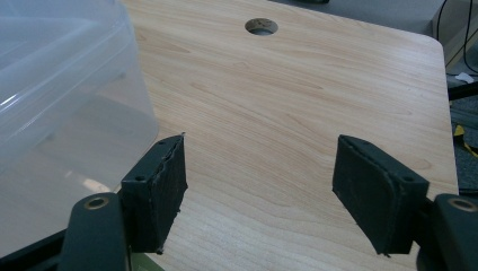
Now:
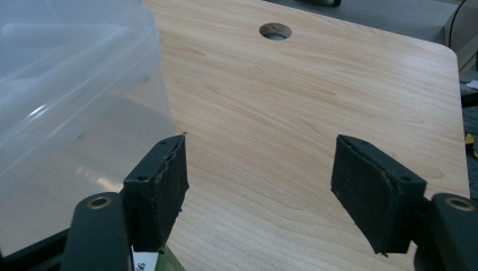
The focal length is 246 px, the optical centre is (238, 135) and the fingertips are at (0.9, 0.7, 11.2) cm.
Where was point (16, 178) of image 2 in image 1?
out of view
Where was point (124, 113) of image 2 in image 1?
[101, 112]
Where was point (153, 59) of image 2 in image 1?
[128, 55]
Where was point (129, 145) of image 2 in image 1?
[109, 145]
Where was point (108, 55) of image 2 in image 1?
[76, 51]
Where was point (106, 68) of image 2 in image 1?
[74, 63]
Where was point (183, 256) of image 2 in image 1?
[166, 259]
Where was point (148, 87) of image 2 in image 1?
[124, 84]
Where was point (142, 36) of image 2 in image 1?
[114, 30]
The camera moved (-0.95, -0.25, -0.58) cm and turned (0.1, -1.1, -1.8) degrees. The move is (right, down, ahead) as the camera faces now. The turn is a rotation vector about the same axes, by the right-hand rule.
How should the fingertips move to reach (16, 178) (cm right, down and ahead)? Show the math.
Same point in image 1: out of view, so can't triangulate
Depth by eye ≈ 11.3 cm
Right of the camera = (x − centre x) × depth / focal length = (16 − 238) × 11.3 / 246 = -10.2 cm
Down from the camera = (y − centre y) × depth / focal length = (178 − 135) × 11.3 / 246 = 2.0 cm
From the fingertips = (right, down, depth) − fingertips = (-10.2, 2.0, 11.3) − (0.9, 0.7, 11.2) = (-11.1, 1.3, 0.1) cm
If I closed now, would that point be between the fingertips? no
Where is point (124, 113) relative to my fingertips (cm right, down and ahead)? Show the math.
Same point in image 1: (101, 112)
Lens distortion: small
With the camera's turn undone = (101, 112) rotated by (-0.1, 1.1, 1.8) degrees = (108, 108)
Shift in x = 108 − 124 = -16 px
Pixels from centre = 108 − 238 = -130 px
Depth = (focal length × move right − pixels from centre × move ahead) / shift = (246 × (-0.95) − (-130) × (-0.58)) / (-16) = (-233.7 − 75.4) / (-16) = -309.1 / (-16) = 19.3 cm
Right of the camera = (x − centre x) × depth / focal length = (124 − 238) × 19.3 / 246 = -8.9 cm
Down from the camera = (y − centre y) × depth / focal length = (113 − 135) × 19.3 / 246 = -1.7 cm
From the fingertips = (right, down, depth) − fingertips = (-8.9, -1.7, 19.3) − (0.9, 0.7, 11.2) = (-9.8, -2.4, 8.1) cm
If I closed now, would that point be between the fingertips? no
